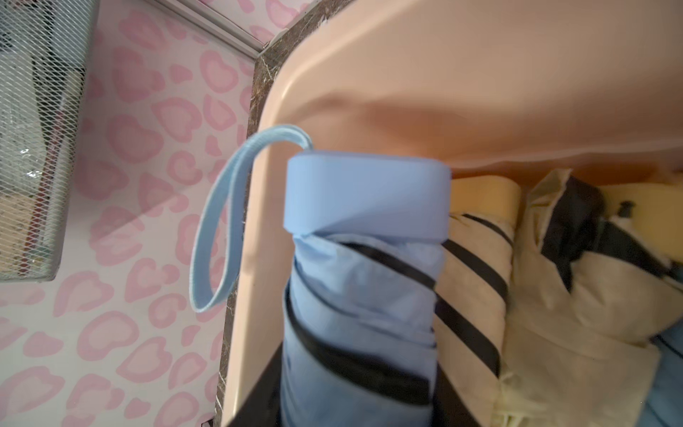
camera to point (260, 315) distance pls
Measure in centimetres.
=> I'd say 9.5 cm.
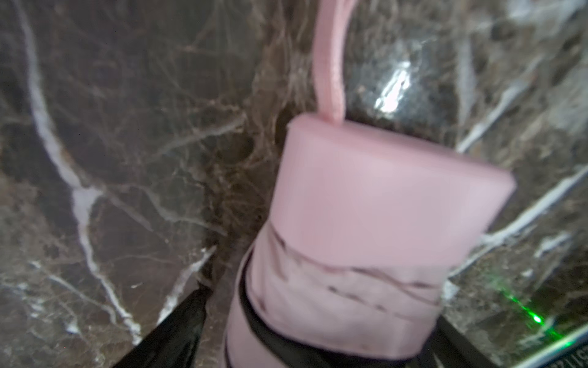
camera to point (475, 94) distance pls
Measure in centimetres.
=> I'd say 5.7 cm.
